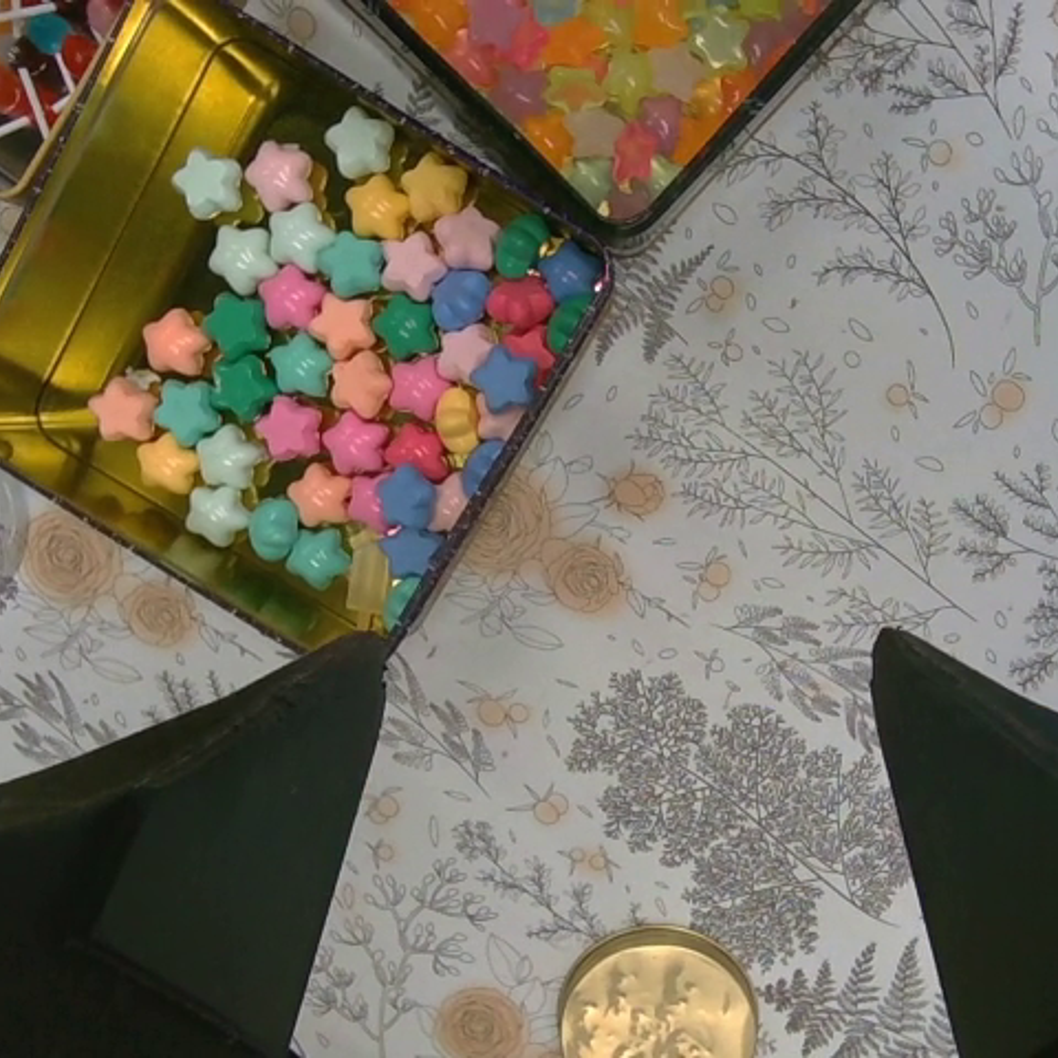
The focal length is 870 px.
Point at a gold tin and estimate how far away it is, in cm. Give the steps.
Location: (657, 990)
Edges: (560, 991), (752, 991)
Size in pixels = 752 - 560 = 192 px
Physical size: about 7.9 cm
Depth = focal length * physical size / size in pixels = 870 * 7.9 / 192 = 35.8 cm
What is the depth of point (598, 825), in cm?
35.6
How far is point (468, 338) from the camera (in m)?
0.309
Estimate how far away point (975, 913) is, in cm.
10.4
